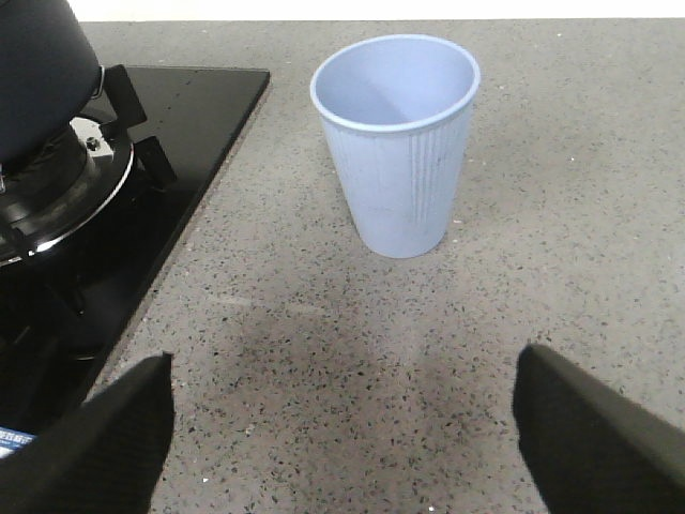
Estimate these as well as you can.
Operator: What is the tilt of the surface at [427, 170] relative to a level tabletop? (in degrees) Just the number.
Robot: 82
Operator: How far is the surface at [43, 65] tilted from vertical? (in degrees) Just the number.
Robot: 5
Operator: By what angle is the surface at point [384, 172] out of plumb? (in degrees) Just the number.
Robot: 9
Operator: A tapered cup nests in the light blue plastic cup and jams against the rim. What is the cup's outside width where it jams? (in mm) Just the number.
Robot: 75
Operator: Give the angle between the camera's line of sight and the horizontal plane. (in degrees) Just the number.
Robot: 49
